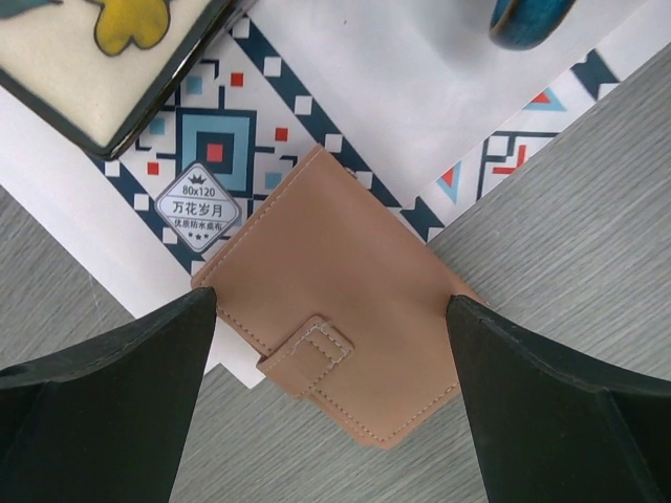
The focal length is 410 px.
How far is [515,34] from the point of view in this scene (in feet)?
0.34

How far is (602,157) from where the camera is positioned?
149 millimetres

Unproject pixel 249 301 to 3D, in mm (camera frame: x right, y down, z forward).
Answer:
(-33, 19, 153)

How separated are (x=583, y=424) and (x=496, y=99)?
0.383 feet

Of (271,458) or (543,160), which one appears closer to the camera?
(543,160)

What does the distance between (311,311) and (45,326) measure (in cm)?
13.5

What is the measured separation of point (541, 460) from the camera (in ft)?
0.27

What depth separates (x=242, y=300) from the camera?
0.501ft

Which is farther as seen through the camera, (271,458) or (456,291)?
(271,458)

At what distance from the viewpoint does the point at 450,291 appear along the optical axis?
0.15 m

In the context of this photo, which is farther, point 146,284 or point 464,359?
point 146,284

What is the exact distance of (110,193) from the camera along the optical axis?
172mm

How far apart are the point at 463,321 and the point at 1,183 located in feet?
0.65

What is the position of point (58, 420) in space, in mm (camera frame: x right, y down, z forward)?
(-45, 27, 65)

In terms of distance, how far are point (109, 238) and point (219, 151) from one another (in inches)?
2.50

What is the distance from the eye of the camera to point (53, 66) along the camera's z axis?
14.6cm

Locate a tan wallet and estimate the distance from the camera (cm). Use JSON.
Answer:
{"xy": [325, 272], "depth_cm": 14.8}

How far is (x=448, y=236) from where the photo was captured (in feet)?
0.53
